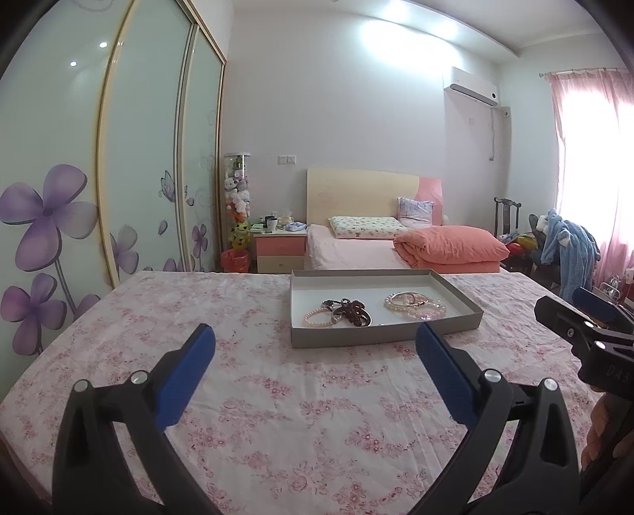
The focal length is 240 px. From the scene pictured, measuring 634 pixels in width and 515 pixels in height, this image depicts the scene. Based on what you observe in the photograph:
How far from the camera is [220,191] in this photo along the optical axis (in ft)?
7.296

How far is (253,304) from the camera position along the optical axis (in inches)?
16.84

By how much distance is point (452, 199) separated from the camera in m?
2.464

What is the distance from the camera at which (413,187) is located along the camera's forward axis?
2324 millimetres

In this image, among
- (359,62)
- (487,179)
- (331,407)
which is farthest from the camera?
(487,179)

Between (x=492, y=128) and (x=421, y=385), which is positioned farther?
(x=492, y=128)

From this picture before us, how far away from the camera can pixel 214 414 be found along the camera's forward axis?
199mm

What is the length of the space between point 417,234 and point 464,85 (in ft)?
7.130

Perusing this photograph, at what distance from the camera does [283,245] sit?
6.887 ft

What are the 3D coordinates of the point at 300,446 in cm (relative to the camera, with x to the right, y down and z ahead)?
(-1.5, 17.4, 17.6)

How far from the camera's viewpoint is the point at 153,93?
0.865m

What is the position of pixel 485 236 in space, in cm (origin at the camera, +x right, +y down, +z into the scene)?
(112.4, -14.8, 133.1)

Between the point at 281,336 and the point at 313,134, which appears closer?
the point at 281,336

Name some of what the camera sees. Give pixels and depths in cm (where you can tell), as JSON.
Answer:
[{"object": "wardrobe", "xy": [79, 178]}, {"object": "shallow grey tray", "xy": [380, 338], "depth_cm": 32.4}, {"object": "bed", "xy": [357, 251], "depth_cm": 167.8}, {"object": "pale pink bead bracelet", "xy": [317, 318]}, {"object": "folded coral quilt", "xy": [452, 247], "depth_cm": 126.4}, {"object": "pink floral cloth", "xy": [277, 396], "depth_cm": 23.6}]

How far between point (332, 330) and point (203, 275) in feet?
1.218

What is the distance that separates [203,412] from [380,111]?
2.656 metres

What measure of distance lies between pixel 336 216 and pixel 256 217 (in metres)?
0.785

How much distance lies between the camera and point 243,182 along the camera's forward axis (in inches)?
80.66
